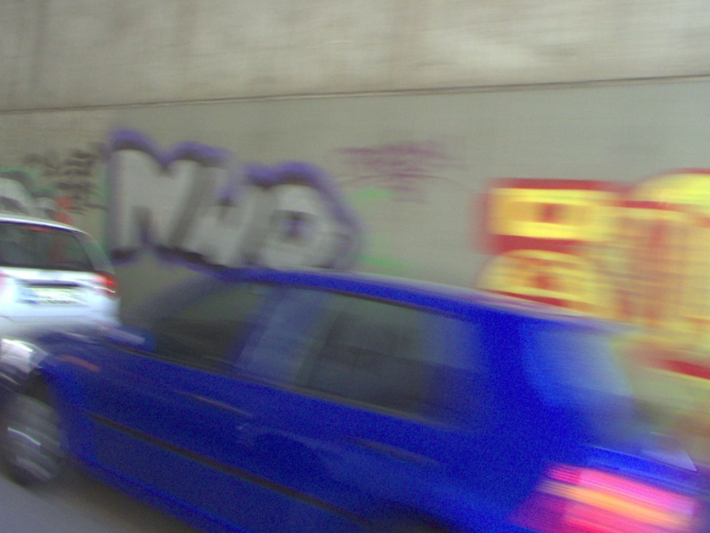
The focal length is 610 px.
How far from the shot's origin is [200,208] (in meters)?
6.09

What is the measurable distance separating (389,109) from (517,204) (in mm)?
1360

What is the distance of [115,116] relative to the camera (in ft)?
22.8

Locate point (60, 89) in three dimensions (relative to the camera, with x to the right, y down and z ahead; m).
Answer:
(-3.65, -2.11, 7.59)

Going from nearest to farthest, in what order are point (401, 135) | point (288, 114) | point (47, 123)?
point (401, 135), point (288, 114), point (47, 123)

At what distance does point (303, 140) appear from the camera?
5.41 meters

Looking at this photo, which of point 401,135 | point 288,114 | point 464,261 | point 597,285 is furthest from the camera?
point 288,114

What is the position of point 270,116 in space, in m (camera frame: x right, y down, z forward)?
(-0.79, -1.35, 5.65)

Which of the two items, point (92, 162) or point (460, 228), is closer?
point (460, 228)

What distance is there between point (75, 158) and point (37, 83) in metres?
1.38

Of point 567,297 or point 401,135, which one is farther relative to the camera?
point 401,135

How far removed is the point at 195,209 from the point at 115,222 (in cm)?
129

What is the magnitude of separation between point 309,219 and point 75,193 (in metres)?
3.59

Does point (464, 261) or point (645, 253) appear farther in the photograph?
point (464, 261)

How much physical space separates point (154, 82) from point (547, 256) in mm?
4653

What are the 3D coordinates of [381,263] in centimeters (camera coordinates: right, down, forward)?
(22, -2, 492)

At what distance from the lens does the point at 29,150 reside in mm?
7922

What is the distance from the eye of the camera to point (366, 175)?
5044 millimetres

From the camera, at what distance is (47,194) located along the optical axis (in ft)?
24.9

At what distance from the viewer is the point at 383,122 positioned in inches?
195

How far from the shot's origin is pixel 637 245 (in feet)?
12.6

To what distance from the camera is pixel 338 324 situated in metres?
2.90

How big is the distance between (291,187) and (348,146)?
0.68 metres
